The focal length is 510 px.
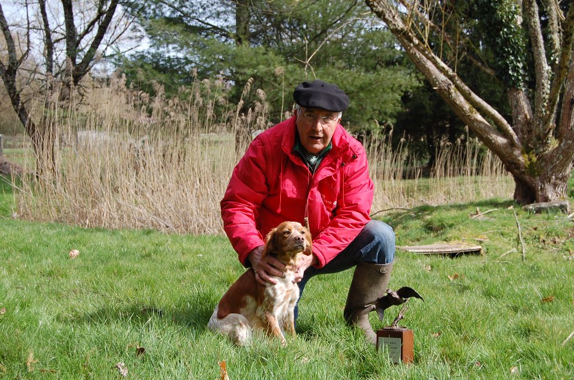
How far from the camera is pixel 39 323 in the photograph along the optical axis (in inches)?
118

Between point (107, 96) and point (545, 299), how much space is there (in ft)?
21.9

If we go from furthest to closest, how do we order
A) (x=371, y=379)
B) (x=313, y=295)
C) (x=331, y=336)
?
1. (x=313, y=295)
2. (x=331, y=336)
3. (x=371, y=379)

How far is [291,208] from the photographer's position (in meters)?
3.23

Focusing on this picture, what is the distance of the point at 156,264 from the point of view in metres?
5.07

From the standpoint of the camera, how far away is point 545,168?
7.85 meters

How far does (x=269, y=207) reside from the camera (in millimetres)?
3287

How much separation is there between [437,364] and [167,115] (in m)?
6.97

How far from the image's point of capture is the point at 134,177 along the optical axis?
25.5 feet

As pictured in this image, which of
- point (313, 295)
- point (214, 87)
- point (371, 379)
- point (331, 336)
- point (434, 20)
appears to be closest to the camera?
point (371, 379)

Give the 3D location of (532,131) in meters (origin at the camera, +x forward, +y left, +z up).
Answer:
(8.05, -3.85, 0.92)

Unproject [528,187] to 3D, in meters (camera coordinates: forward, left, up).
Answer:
(8.21, -3.85, 0.04)

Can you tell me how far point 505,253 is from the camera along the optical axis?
5902 mm

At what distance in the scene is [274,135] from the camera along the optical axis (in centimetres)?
323

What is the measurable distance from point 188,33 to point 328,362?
13178mm

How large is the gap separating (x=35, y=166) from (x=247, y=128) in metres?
3.35

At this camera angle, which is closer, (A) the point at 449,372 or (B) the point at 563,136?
(A) the point at 449,372

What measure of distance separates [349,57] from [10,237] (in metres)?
12.3

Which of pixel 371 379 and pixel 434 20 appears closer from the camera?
pixel 371 379

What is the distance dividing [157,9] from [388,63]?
26.7ft

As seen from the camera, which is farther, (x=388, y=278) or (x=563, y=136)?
(x=563, y=136)

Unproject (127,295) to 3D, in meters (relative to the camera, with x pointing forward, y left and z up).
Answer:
(3.90, 1.21, -0.80)

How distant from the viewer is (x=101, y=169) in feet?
26.4
